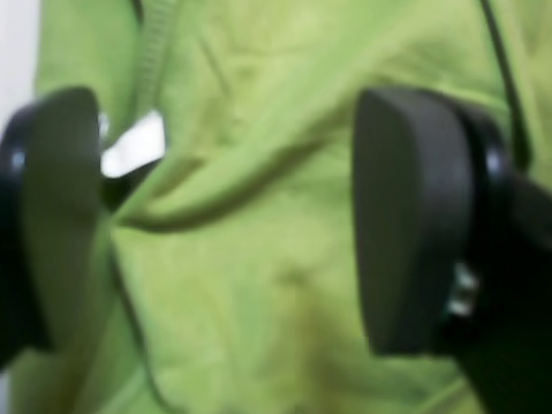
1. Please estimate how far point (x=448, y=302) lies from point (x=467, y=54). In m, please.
It comes to 0.106 meters.
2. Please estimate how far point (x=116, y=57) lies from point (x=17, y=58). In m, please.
It comes to 0.025 meters.
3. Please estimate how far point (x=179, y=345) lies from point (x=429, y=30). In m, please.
It comes to 0.104 meters.
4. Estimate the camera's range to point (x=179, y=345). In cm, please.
It's about 14.5 centimeters away.
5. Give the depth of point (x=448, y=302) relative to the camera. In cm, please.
The camera is 8.6 centimeters from point (x=448, y=302).
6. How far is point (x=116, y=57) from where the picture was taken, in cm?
The depth is 15.0 centimeters.
